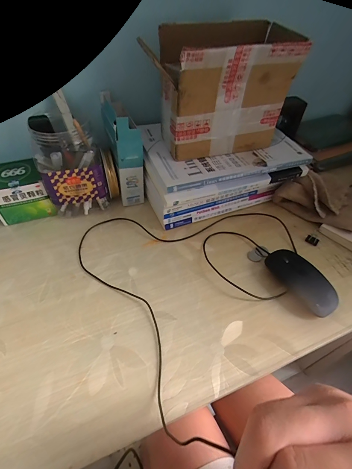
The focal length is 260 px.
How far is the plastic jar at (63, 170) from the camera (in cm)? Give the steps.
Edges: (42, 114), (65, 212)
Actual span ≈ 17.0 cm
Span in pixels = √((65 - 42)² + (212 - 114)²) = 101 px
Distance from the camera = focal length · actual span / span in pixels = 260 · 17.0 / 101 = 43.8 cm
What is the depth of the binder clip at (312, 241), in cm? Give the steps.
Edges: (306, 237), (317, 243)
Actual span ≈ 2.3 cm
Span in pixels = √((317 - 306)² + (243 - 237)²) = 13 px
Distance from the camera = focal length · actual span / span in pixels = 260 · 2.3 / 13 = 46.0 cm
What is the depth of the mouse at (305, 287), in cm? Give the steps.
Edges: (272, 252), (335, 310)
Actual span ≈ 12.6 cm
Span in pixels = √((335 - 272)² + (310 - 252)²) = 86 px
Distance from the camera = focal length · actual span / span in pixels = 260 · 12.6 / 86 = 38.1 cm
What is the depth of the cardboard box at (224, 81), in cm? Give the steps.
Edges: (136, 41), (311, 41)
Actual span ≈ 25.8 cm
Span in pixels = 311 - 136 = 175 px
Distance from the camera = focal length · actual span / span in pixels = 260 · 25.8 / 175 = 38.3 cm
